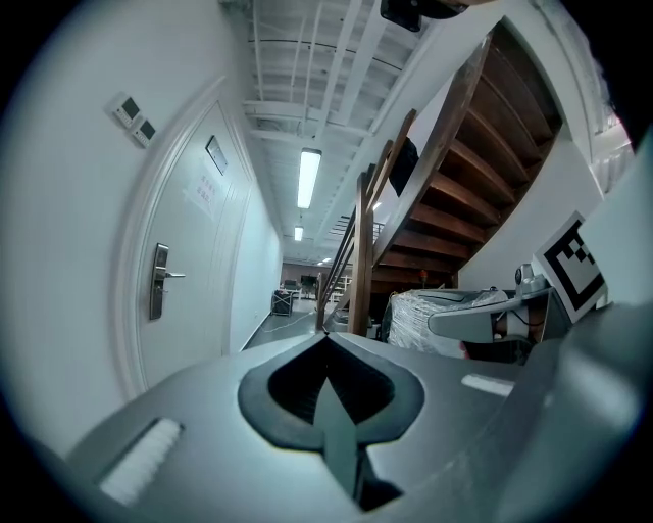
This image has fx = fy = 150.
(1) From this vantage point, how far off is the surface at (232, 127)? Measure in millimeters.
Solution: 766 mm
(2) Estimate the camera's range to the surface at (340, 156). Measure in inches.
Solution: 63.7 in
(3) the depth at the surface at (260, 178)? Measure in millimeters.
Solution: 1680 mm
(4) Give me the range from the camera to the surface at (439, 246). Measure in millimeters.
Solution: 1266 mm
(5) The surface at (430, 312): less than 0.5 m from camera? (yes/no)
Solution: no
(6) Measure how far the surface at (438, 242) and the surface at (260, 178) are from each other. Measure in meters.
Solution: 2.072 m
